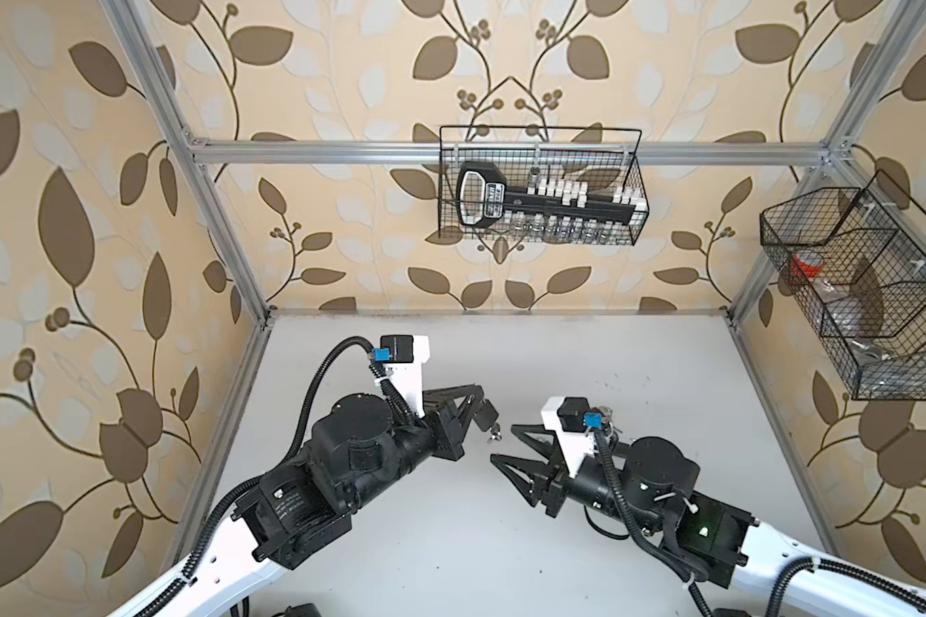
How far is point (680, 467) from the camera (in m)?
0.500
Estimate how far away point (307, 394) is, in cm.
58.6
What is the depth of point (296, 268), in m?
1.172
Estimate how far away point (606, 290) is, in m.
1.211
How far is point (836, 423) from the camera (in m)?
0.943
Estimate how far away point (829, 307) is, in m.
0.711
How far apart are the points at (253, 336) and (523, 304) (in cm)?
68.2
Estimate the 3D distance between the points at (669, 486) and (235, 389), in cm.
99.2
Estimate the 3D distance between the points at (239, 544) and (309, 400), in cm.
18.3
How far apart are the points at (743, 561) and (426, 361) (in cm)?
38.1
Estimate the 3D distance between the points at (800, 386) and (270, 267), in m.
1.178
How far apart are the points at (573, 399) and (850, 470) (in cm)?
68.7
